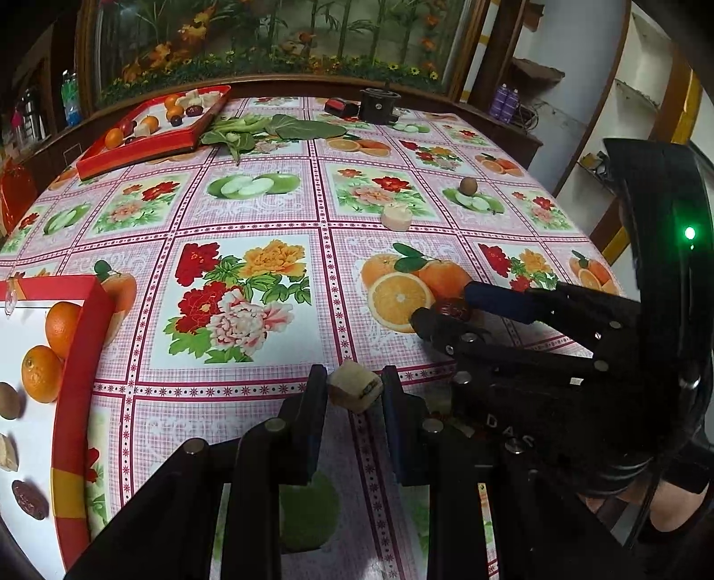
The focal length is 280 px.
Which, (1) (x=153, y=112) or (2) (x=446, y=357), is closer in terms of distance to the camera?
(2) (x=446, y=357)

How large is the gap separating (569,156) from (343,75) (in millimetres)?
1163

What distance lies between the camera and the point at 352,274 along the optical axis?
16.7cm

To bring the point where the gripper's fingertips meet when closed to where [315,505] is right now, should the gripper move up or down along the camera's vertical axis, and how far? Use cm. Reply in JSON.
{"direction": "down", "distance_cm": 4.7}

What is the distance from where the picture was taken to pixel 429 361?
0.140 meters

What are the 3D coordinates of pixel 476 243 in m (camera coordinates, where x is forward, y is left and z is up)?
(0.214, -0.104, 0.050)

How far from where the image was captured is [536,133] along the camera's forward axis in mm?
1067

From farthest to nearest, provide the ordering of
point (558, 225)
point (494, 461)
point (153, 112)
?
point (153, 112)
point (558, 225)
point (494, 461)

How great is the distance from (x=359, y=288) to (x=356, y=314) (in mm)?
19

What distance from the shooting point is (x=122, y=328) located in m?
0.115

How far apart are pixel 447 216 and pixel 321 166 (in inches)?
5.14

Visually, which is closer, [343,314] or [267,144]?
[343,314]

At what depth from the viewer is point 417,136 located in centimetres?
37.3

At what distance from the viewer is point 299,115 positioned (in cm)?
36.3

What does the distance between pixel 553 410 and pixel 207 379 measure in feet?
0.454

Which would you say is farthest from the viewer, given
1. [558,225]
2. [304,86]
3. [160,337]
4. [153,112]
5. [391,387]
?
[304,86]

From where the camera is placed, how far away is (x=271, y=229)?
0.588 ft

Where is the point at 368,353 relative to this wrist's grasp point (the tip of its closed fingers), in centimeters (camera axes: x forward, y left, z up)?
(0.6, -0.8, 0.9)

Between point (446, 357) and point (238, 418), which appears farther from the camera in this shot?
point (446, 357)

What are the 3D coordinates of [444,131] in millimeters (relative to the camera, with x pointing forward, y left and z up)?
(402, -161, 303)

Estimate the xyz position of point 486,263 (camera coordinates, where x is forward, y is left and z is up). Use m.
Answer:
(0.201, -0.106, 0.031)

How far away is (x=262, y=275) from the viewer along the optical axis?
155mm

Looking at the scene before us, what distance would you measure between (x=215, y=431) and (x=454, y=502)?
0.098m

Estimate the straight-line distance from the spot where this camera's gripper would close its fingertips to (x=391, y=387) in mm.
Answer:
36

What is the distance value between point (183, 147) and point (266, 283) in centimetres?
23.3

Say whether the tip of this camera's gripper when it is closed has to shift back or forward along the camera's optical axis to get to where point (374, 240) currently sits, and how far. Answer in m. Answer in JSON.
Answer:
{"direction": "forward", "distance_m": 0.059}

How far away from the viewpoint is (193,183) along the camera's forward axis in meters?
0.205
